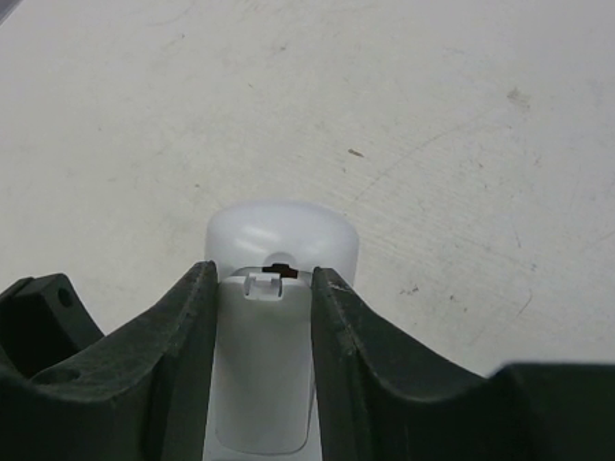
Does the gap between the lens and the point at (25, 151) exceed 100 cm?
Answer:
No.
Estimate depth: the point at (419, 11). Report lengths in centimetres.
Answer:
45.8 cm.
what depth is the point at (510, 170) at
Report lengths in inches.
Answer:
15.3 in.
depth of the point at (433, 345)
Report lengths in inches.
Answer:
13.7 in.
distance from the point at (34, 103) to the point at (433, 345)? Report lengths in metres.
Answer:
0.395 m.
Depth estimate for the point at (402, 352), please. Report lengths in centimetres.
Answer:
8.8 cm.
